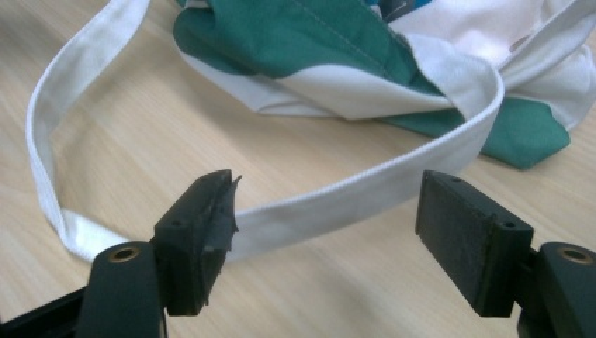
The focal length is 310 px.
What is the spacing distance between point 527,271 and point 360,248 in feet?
0.309

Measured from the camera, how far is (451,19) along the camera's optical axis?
0.611 ft

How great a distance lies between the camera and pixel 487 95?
15.2 centimetres

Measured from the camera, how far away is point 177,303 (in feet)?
0.225

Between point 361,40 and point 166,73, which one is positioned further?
point 166,73

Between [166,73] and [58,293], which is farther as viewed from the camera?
[166,73]

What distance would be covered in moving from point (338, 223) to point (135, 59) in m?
0.202

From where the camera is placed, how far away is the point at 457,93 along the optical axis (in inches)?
6.16

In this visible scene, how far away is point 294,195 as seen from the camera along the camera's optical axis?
172 mm

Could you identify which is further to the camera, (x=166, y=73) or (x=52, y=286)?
(x=166, y=73)

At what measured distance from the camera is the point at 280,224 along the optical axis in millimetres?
131

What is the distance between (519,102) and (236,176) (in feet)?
0.577

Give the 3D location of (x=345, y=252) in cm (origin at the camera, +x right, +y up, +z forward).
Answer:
(2.4, -4.3, 15.5)

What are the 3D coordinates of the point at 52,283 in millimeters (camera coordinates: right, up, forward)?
(-116, -55, 144)

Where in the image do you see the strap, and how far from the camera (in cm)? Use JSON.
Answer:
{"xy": [338, 202], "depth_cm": 12.7}

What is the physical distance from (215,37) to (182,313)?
143 mm

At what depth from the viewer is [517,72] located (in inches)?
6.67

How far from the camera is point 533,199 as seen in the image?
0.174 metres
